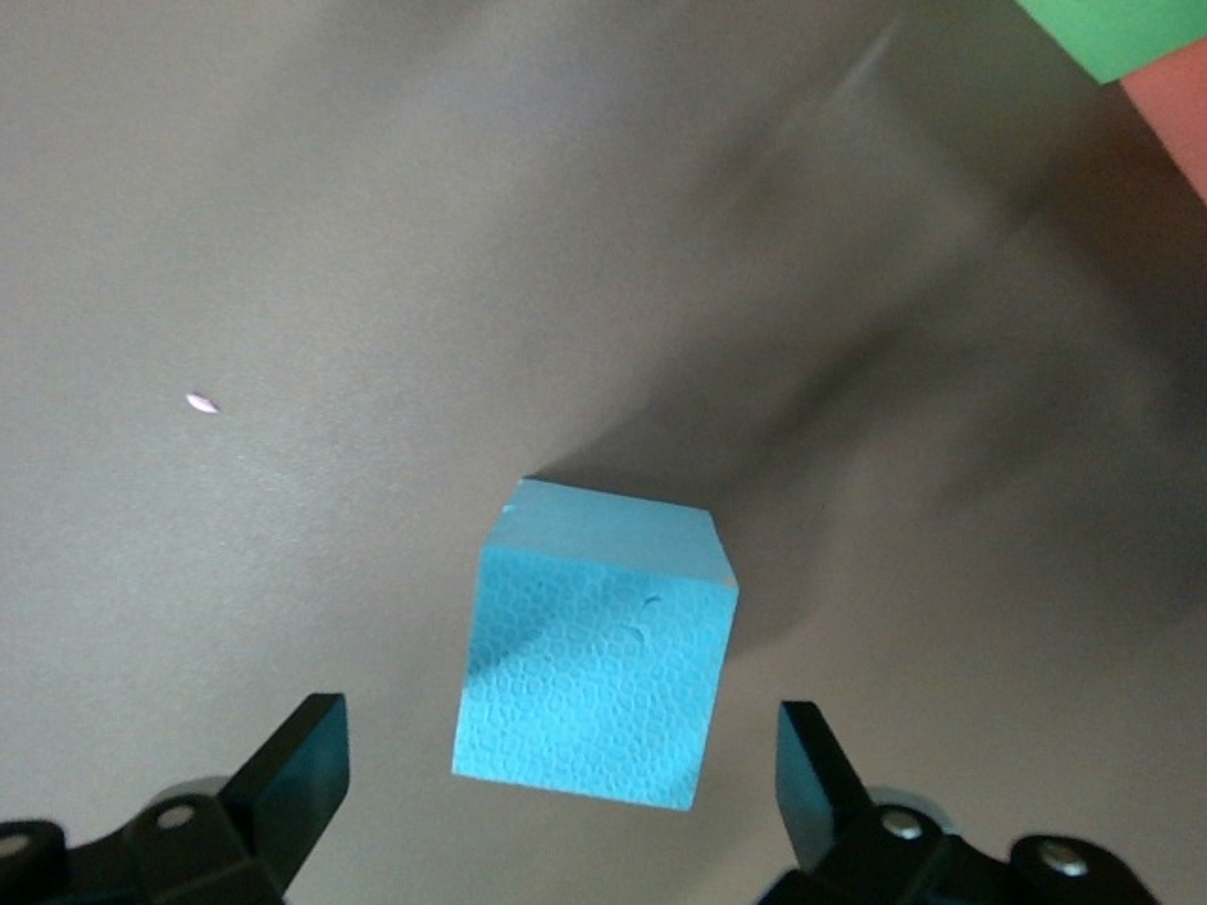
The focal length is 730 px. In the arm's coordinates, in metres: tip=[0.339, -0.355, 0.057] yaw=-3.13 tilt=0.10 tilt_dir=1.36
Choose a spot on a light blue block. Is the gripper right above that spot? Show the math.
Light blue block: pixel (606, 589)
Where the gripper would land: (565, 725)
Gap right in the image ≈ 0.010 m
Gap up in the image ≈ 0.033 m
Image right, in the arm's axes = (cos(yaw), sin(yaw)) = (cos(-3.13), sin(-3.13)) = (-1.000, -0.012)
Image up, in the arm's axes = (-sin(yaw), cos(yaw)) = (0.012, -1.000)
Move = gap right × image right + gap up × image up = 0.010 × (-1.000, -0.012) + 0.033 × (0.012, -1.000) = (-0.010, -0.033) m
Goal = tip + move = (0.339, -0.355) + (-0.010, -0.033) = (0.329, -0.388) m
Length of the move = √((-0.010)² + (-0.033)²) = 0.034 m
Lined up (within 0.02 m)? 0.034 ≥ 0.02, so no
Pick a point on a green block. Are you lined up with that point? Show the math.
Green block: pixel (1113, 36)
Where the gripper would land: (565, 725)
Gap right in the image ≈ 0.137 m
Gap up in the image ≈ 0.159 m
Image right, in the arm's axes = (cos(yaw), sin(yaw)) = (cos(-3.13), sin(-3.13)) = (-1.000, -0.012)
Image up, in the arm's axes = (-sin(yaw), cos(yaw)) = (0.012, -1.000)
Move = gap right × image right + gap up × image up = 0.137 × (-1.000, -0.012) + 0.159 × (0.012, -1.000) = (-0.135, -0.161) m
Goal = tip + move = (0.339, -0.355) + (-0.135, -0.161) = (0.204, -0.516) m
Length of the move = √((-0.135)² + (-0.161)²) = 0.210 m
Lined up (within 0.02 m)? 0.210 ≥ 0.02, so no
